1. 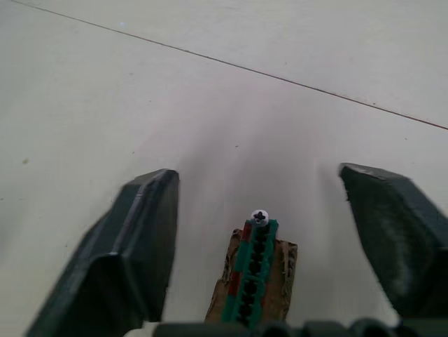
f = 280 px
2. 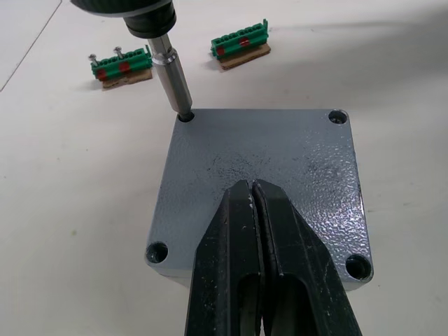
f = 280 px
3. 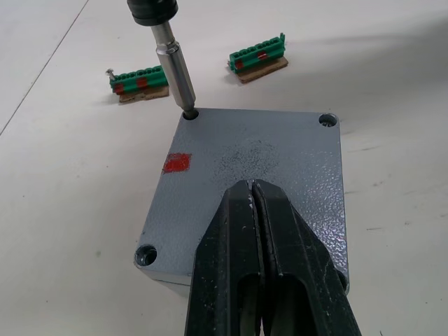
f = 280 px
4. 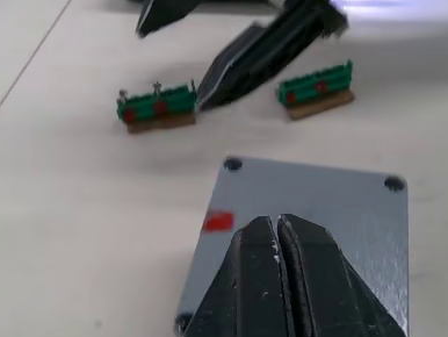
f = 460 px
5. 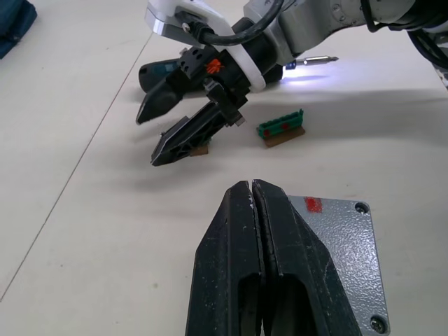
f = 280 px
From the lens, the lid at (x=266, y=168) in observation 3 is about 4.3 in away.
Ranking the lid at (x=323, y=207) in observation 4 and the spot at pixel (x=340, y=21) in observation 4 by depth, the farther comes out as the spot at pixel (x=340, y=21) in observation 4.
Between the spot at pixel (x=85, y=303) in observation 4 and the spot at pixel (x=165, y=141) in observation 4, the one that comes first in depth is the spot at pixel (x=85, y=303) in observation 4.
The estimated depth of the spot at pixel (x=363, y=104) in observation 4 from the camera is 11.3 in.
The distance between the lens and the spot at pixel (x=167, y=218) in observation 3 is 4.0 in.
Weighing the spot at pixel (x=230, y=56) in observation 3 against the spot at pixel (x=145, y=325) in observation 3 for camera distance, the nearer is the spot at pixel (x=145, y=325) in observation 3.
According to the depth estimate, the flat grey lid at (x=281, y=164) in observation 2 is 4.4 in from the camera.
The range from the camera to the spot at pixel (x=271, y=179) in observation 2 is 4.2 in.
